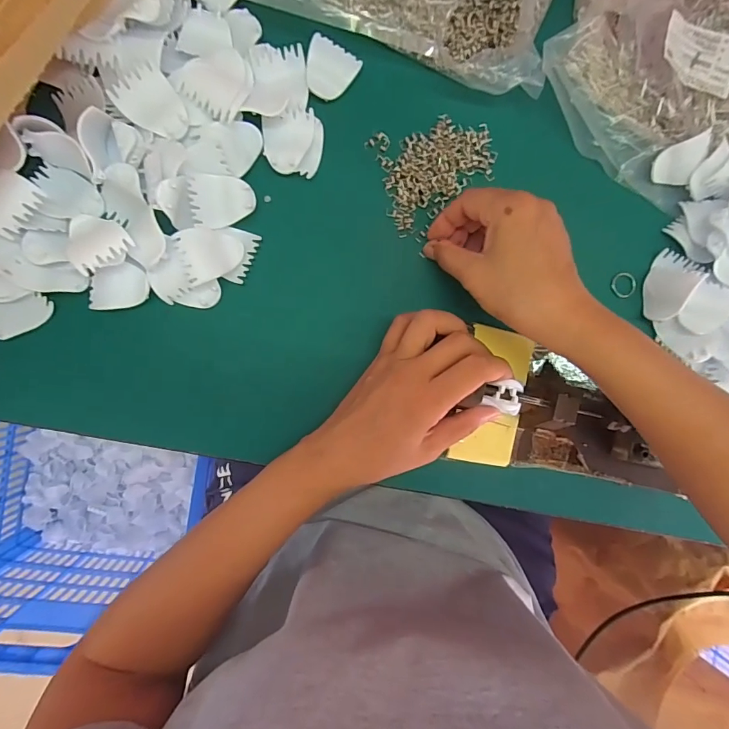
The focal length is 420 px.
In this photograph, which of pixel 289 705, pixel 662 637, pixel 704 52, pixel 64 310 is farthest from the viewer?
pixel 662 637

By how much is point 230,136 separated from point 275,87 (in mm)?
51

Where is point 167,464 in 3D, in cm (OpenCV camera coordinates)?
(-40.8, 20.7, 86.6)

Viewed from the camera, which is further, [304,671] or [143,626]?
[143,626]

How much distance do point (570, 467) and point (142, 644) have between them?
0.335 metres

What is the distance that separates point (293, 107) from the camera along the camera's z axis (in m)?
0.315

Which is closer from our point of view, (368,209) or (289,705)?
(289,705)

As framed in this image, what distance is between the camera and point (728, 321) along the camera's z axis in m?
0.339

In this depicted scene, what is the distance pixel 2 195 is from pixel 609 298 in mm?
456

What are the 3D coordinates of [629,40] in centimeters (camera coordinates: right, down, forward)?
(21.7, -26.5, 34.2)

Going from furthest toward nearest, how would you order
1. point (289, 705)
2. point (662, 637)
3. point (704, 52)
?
1. point (662, 637)
2. point (704, 52)
3. point (289, 705)

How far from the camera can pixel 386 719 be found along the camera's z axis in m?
0.203

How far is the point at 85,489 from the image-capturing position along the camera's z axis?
2.940ft

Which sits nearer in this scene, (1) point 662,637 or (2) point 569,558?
(1) point 662,637

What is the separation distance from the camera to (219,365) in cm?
32.2

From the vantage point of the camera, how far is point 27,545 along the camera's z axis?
89.4cm

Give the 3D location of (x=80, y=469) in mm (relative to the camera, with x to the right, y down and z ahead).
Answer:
(-609, 226, 899)

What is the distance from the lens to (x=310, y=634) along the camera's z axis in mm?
231

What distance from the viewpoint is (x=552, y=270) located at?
26.2 cm

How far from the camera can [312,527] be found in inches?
15.80

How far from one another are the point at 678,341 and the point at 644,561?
1.157ft

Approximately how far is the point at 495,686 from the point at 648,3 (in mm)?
511

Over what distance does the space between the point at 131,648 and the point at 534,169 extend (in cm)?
45.2
